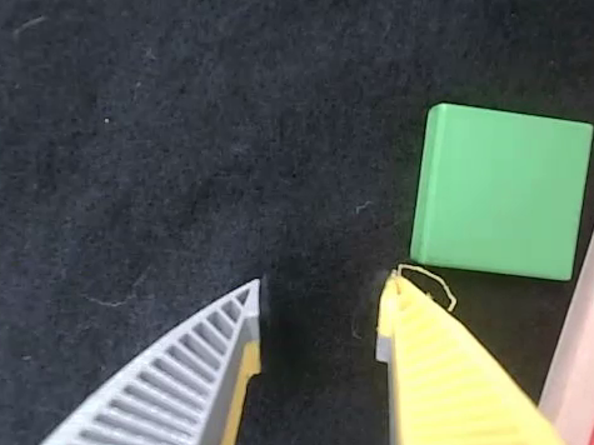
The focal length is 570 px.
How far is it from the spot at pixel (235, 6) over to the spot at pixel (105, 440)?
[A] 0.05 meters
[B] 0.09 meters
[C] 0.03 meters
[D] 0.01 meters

[B] 0.09 meters

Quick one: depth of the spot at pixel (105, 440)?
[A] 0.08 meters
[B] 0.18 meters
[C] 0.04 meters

[A] 0.08 meters

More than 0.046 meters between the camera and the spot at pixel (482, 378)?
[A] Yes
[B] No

[A] Yes

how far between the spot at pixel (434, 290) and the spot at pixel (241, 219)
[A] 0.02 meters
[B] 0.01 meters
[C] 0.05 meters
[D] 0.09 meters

[C] 0.05 meters

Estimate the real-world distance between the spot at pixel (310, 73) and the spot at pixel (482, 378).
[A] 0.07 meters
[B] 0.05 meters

[A] 0.07 meters

